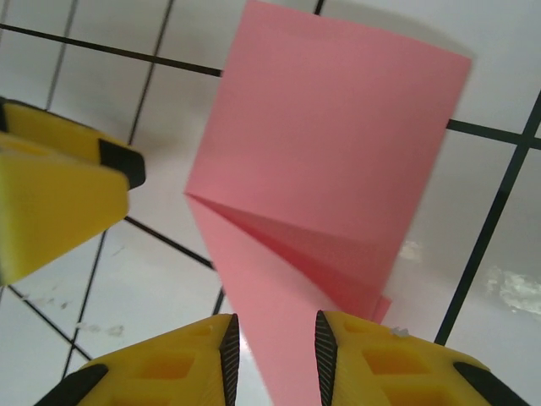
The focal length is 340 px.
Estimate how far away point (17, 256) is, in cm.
8.5
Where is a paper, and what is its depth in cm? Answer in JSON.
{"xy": [330, 152], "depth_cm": 15.4}
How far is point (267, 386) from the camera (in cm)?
16.0
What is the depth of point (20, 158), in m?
0.083
